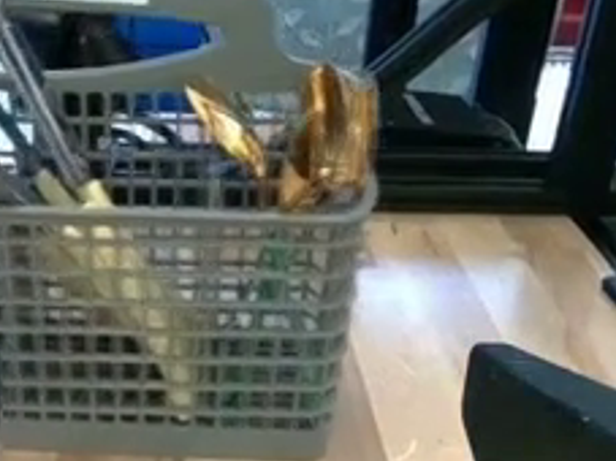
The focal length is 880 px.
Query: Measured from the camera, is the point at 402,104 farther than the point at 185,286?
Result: Yes.
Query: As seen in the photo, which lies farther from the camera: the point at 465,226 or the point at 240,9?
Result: The point at 465,226.
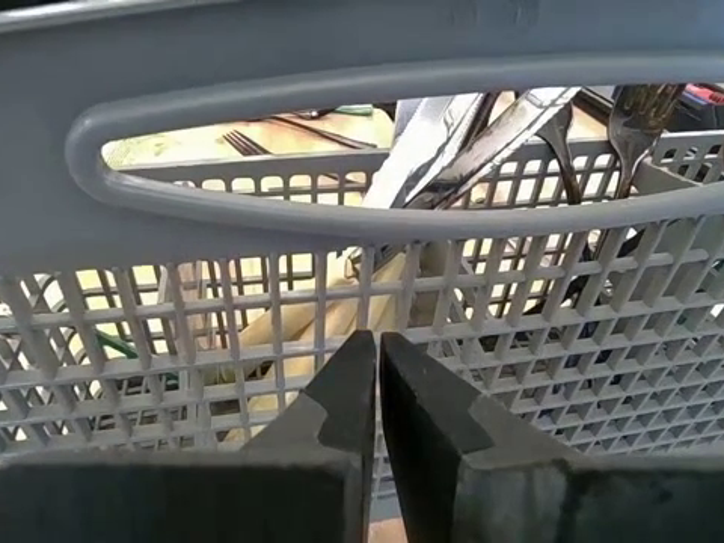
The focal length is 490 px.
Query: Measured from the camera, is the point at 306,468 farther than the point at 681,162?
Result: No.
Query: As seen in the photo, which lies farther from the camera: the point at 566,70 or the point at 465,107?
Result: The point at 465,107.
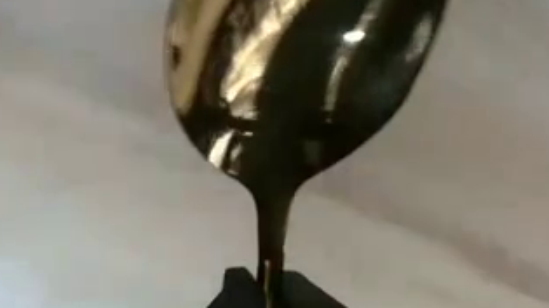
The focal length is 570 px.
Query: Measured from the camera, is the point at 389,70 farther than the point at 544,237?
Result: No.
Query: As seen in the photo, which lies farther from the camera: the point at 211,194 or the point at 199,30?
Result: The point at 211,194.
